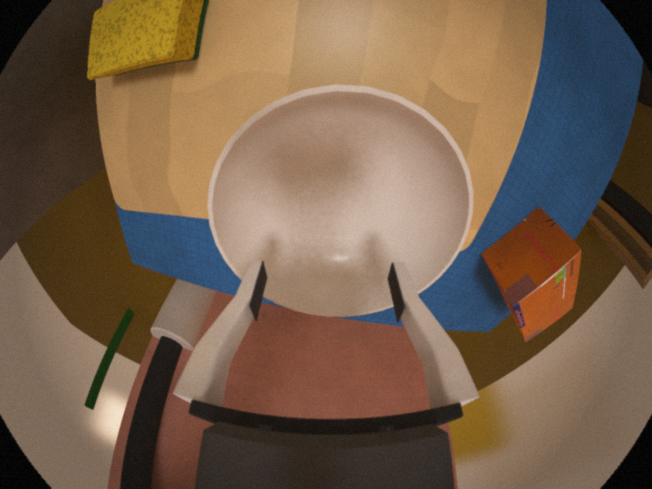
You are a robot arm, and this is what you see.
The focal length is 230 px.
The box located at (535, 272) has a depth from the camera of 5.6 inches.
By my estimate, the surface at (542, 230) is 5.9 inches from the camera.
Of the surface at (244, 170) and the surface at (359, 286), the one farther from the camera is the surface at (359, 286).
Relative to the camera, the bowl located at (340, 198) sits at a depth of 6.5 inches.
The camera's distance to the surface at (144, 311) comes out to 59.1 inches.
